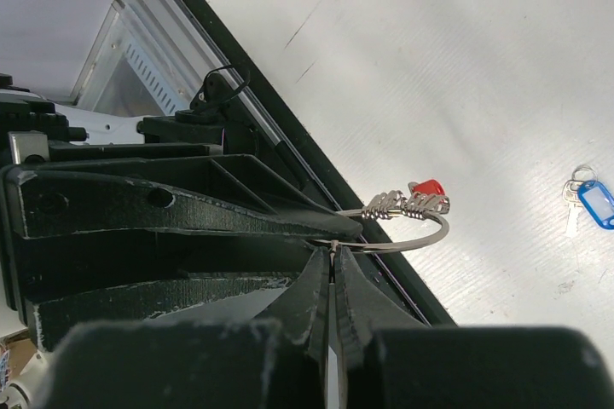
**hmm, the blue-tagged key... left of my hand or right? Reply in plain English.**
To line up with the blue-tagged key, the gripper must shift right.

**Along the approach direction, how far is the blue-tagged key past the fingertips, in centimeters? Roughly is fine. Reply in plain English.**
Only counting the approach direction, the blue-tagged key is forward of the fingertip plane by 13 centimeters.

